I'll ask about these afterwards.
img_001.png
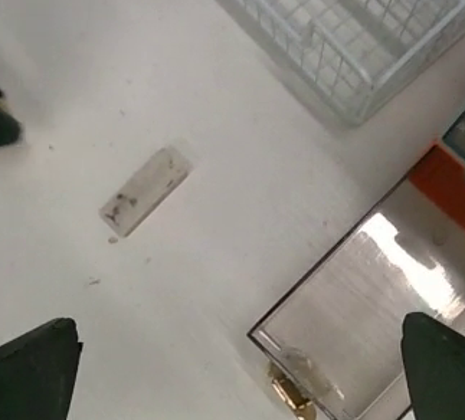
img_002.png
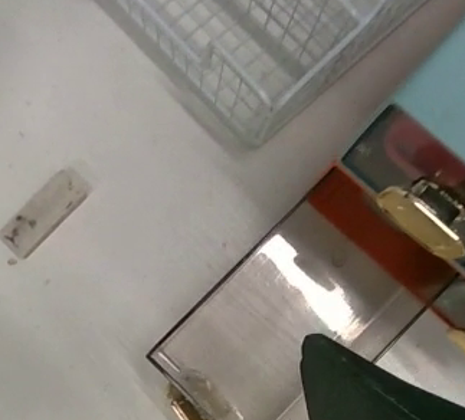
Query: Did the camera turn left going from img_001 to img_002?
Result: no
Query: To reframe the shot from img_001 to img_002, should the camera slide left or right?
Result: right
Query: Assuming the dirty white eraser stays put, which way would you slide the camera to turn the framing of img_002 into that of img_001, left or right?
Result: left
